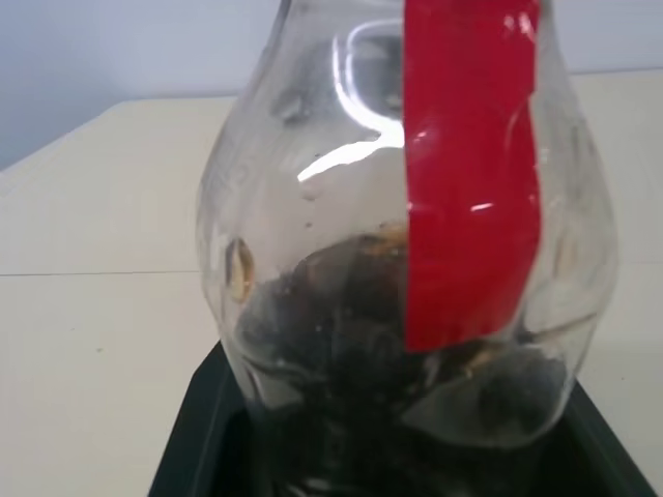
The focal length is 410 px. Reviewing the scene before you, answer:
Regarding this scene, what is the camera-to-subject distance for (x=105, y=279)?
0.221m

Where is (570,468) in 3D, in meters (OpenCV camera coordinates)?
(0.037, 0.034, 0.062)

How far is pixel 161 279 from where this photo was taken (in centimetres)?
21.1

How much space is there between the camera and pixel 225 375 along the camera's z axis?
68mm

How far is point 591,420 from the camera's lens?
6.4 centimetres

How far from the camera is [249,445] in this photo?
2.58 inches

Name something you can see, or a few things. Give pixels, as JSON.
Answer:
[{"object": "red strap", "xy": [471, 156]}, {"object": "dark drink", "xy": [352, 301]}]

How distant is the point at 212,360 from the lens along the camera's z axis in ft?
0.234

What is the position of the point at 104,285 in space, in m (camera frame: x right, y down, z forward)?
(-0.121, 0.019, 0.217)

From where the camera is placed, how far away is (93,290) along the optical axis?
21.4 cm

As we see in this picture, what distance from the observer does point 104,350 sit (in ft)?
0.585
